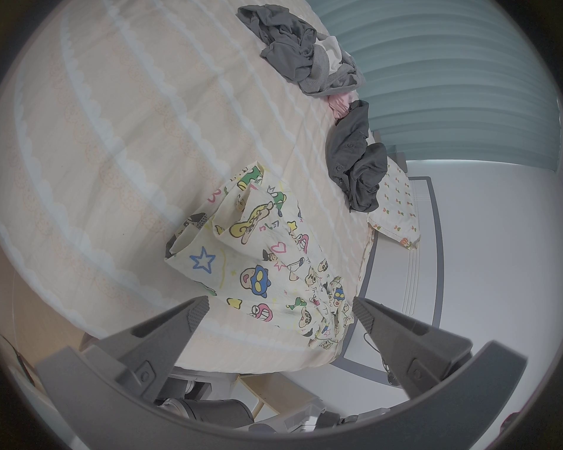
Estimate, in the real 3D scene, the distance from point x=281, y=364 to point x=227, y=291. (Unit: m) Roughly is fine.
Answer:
0.28 m.
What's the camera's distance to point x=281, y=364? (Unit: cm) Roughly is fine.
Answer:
28 cm.
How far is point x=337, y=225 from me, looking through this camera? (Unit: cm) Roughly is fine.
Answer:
43 cm.
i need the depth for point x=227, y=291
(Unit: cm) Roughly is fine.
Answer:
16 cm.
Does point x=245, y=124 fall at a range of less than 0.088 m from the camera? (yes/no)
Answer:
No.
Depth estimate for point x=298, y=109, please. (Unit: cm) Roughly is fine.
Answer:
28 cm.
